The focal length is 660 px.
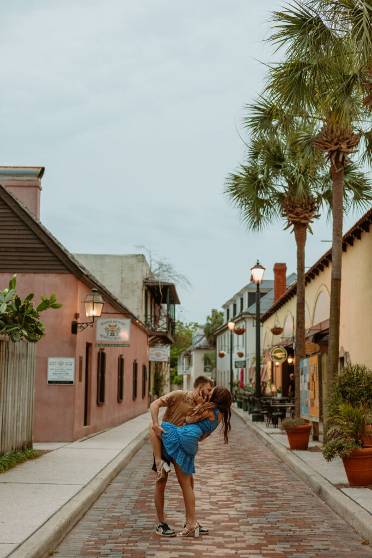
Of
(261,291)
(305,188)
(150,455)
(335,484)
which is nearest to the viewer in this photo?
(335,484)

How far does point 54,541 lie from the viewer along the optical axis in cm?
604

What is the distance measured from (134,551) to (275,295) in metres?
34.6

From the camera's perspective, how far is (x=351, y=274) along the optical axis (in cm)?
1709

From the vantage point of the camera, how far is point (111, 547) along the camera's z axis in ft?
19.8

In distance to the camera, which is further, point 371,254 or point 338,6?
point 371,254

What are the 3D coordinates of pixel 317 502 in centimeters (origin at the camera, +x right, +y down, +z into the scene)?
(170, 287, 844)

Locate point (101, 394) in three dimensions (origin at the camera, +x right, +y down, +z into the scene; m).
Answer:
(-2.42, 3.28, 18.69)

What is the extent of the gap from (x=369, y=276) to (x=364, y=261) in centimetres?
57

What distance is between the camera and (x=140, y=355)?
2939 cm

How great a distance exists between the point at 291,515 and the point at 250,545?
158cm

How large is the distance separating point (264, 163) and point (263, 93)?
5984 millimetres

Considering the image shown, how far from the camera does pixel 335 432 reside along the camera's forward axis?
11.5 m

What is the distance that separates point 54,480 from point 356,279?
396 inches

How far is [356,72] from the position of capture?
9648 mm

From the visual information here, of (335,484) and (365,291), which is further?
(365,291)

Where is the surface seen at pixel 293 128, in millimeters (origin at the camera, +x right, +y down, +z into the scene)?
(2015, -2818, 12320)

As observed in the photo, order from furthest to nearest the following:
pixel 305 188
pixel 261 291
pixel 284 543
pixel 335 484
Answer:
pixel 261 291 → pixel 305 188 → pixel 335 484 → pixel 284 543

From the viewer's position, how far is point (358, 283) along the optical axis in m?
16.4

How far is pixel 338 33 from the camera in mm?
9883

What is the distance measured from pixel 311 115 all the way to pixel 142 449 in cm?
817

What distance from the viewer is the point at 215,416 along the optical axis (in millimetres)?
6434

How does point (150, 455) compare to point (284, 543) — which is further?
point (150, 455)
